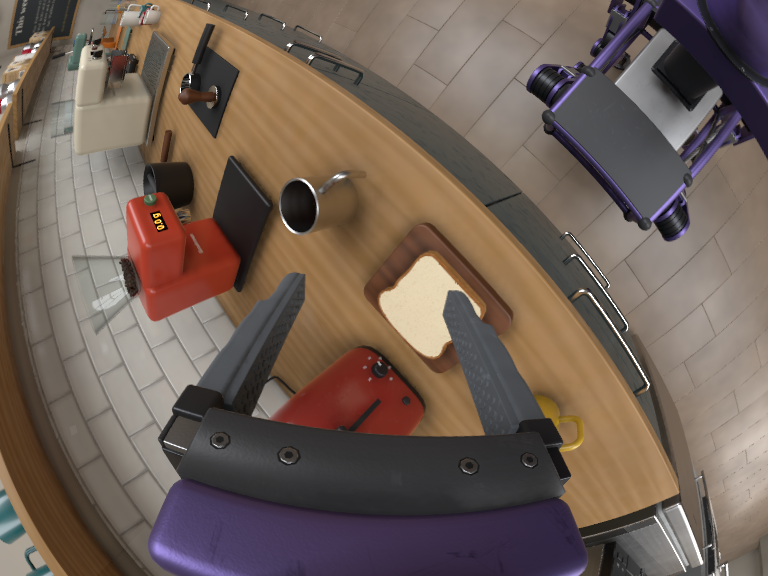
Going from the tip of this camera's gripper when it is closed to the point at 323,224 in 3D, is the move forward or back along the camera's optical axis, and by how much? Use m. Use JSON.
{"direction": "forward", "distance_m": 0.173}

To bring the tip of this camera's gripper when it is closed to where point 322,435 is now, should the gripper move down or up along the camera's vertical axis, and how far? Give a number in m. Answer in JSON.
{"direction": "down", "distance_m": 0.027}

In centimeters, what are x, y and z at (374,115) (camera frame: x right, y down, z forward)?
(-1.2, -21.8, 33.1)

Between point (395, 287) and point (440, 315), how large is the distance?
0.06 meters

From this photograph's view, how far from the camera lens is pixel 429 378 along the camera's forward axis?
41.8 cm

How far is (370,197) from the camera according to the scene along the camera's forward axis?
1.212ft

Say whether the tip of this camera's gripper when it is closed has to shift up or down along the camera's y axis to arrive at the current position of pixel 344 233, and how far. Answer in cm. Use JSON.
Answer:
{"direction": "up", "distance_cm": 8.1}

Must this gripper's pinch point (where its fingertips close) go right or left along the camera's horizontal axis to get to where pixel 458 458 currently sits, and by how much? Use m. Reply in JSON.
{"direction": "right", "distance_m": 0.020}

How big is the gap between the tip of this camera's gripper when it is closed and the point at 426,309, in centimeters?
18.6

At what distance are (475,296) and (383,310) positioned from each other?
123 millimetres

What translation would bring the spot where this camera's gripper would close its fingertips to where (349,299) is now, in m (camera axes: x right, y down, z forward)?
(-0.048, 0.014, 0.280)

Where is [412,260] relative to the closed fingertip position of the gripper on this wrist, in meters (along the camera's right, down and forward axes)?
(0.038, -0.036, 0.180)

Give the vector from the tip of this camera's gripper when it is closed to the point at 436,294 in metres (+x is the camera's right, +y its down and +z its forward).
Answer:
(0.064, 0.003, 0.163)

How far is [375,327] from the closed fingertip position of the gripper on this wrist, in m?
0.28

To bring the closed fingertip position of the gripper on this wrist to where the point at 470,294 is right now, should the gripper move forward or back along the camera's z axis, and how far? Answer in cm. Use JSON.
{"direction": "forward", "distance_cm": 14.1}

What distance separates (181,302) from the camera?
0.46 meters

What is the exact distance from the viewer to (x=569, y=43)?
2.272 ft

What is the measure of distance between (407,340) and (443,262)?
11.7 centimetres

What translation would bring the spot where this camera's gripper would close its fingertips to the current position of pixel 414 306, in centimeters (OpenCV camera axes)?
(4.1, 1.8, 18.5)

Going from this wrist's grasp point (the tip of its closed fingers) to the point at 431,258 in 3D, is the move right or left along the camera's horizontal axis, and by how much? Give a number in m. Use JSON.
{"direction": "right", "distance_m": 0.057}
